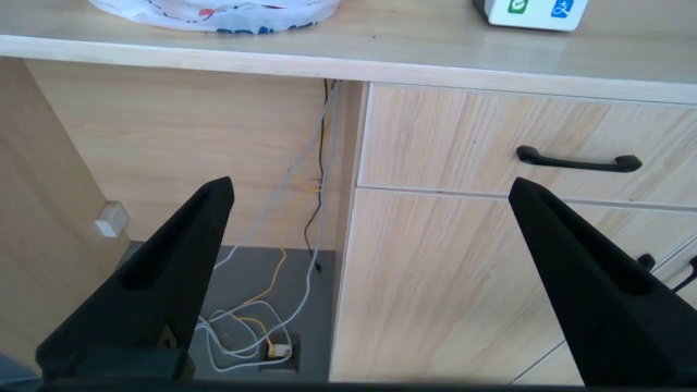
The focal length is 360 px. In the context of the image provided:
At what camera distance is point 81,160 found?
103.1 cm

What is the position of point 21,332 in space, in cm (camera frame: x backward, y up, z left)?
(-90.0, -31.9, 80.0)

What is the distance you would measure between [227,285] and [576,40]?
45.23 inches

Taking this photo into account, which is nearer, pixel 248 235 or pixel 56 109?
pixel 56 109

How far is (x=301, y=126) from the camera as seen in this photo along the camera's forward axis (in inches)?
37.31

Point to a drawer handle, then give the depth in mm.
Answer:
(577,162), 365 mm

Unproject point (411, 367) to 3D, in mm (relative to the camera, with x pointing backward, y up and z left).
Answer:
(-842, -379, -139)

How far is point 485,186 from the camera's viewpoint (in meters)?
0.410

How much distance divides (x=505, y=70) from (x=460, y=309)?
435mm

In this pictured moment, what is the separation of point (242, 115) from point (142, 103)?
246 millimetres

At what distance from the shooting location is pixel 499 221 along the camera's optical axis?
1.495 ft

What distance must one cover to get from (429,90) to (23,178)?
0.994 metres

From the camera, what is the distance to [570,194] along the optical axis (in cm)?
41.8

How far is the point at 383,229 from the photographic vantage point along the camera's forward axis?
46.8cm

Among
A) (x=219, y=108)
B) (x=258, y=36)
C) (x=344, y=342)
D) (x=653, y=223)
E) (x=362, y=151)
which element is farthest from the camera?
(x=219, y=108)

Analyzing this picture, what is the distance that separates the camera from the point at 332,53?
1.034 ft

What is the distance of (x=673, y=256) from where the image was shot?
510 mm

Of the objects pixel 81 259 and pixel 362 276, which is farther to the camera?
pixel 81 259
